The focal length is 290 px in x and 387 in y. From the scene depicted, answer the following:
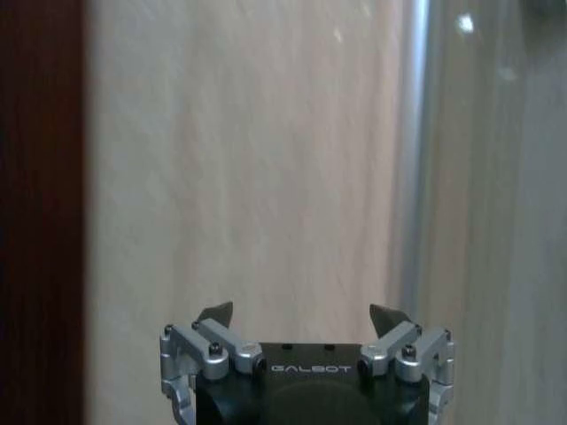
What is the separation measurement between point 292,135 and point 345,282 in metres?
0.21

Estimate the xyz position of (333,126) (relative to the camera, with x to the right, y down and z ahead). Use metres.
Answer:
(0.071, -0.105, 0.450)

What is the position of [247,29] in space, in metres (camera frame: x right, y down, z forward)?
(-0.050, -0.171, 0.353)

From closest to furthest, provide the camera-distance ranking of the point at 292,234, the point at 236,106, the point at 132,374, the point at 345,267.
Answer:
1. the point at 132,374
2. the point at 236,106
3. the point at 292,234
4. the point at 345,267

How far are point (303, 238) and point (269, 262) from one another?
62 millimetres

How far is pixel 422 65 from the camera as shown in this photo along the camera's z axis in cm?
54.3

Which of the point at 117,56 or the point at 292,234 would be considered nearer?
the point at 117,56

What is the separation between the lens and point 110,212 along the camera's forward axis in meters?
0.25

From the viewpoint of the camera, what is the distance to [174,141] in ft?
1.00

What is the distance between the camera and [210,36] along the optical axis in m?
0.32

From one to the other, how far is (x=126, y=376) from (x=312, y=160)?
1.000ft

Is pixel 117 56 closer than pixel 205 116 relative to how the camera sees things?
Yes

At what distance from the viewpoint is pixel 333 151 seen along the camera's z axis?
1.487 ft

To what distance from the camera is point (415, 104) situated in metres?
0.55

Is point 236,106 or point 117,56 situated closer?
point 117,56

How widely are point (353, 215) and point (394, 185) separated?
0.398 ft

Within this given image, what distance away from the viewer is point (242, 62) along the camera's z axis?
0.35m

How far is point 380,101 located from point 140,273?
0.43 meters

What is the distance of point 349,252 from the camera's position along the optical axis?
489 millimetres

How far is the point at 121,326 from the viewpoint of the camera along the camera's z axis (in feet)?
0.93

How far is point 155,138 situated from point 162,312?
138mm

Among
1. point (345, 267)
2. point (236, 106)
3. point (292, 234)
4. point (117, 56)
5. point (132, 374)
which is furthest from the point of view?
point (345, 267)

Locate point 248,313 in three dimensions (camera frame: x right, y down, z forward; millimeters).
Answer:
(-52, 97, 379)
